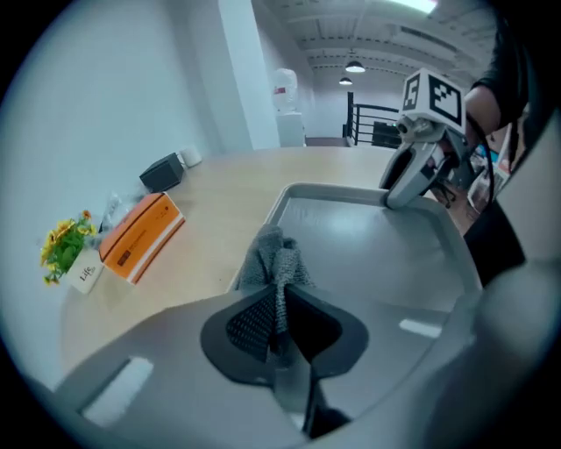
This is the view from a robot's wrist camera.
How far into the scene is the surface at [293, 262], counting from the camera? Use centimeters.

11.6 centimetres

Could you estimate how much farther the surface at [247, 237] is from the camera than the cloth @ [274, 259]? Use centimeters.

6.5 centimetres

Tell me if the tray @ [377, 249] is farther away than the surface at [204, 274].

no

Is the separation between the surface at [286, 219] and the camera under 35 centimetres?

yes

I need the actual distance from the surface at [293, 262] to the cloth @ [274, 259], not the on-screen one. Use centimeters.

1.7 centimetres

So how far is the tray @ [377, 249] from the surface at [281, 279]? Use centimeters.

10.9 centimetres

